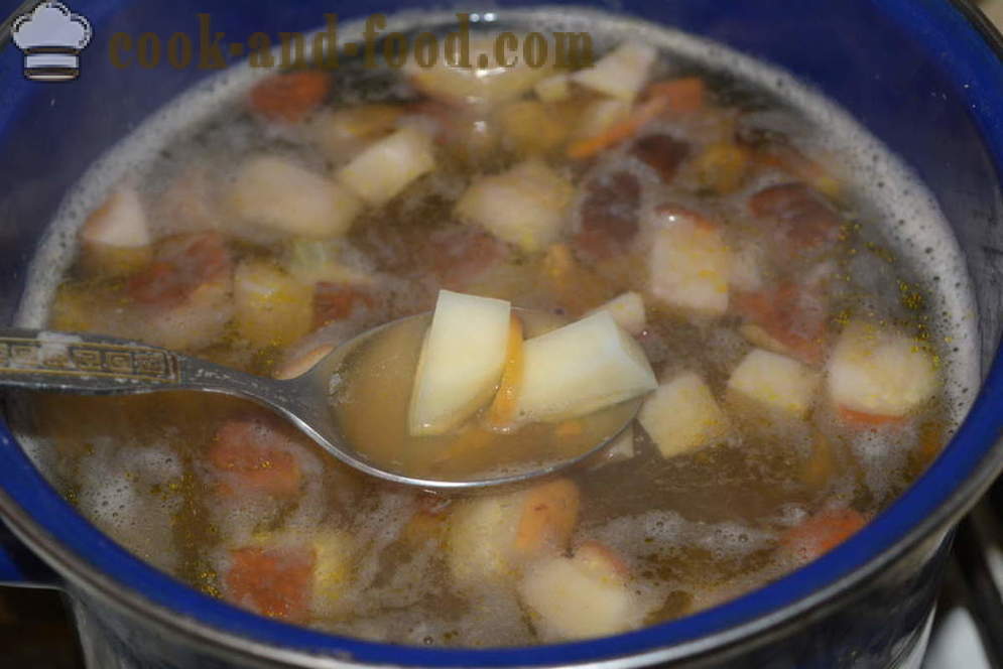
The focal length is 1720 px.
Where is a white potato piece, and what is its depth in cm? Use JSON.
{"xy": [475, 75], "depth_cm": 39.9}
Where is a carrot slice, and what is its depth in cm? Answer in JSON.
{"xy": [508, 381], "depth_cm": 31.4}
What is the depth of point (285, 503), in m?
0.313
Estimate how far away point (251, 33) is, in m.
0.393
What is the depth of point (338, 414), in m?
0.318
